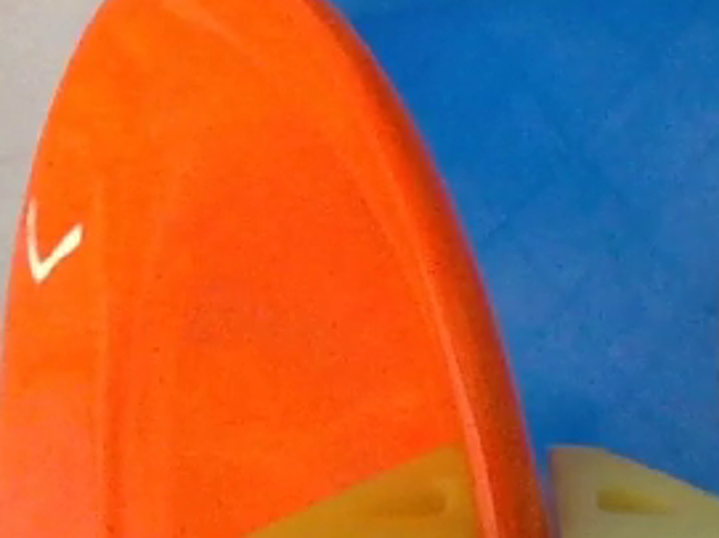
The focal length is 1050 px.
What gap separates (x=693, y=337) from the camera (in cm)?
29.4

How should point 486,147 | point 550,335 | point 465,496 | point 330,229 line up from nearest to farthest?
point 465,496 < point 330,229 < point 550,335 < point 486,147

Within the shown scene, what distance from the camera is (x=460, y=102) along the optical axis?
1.200ft

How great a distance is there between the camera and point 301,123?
132 millimetres

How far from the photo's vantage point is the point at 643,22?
0.315 meters

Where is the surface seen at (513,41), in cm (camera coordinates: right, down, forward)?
(5.3, -7.9, 35.1)

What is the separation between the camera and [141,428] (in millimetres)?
179

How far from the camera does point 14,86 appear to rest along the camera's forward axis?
23.90 inches

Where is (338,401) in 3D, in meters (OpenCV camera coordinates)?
(-0.002, 0.017, 0.141)

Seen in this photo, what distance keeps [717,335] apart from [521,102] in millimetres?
106

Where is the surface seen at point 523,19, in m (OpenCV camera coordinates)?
(0.056, -0.086, 0.349)

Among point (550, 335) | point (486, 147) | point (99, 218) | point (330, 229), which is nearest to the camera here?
point (330, 229)

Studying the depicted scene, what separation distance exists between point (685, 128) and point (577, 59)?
1.90 inches

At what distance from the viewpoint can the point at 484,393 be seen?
7.3 cm

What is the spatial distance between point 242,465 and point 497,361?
93mm

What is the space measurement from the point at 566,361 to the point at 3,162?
1.272ft

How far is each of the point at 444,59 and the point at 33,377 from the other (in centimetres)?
22.1

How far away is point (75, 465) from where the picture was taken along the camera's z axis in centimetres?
18.8

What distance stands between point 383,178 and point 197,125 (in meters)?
0.073

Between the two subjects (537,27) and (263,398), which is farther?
(537,27)

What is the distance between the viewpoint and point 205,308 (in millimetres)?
163

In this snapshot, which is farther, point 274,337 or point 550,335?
point 550,335

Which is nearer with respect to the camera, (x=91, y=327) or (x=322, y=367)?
(x=322, y=367)
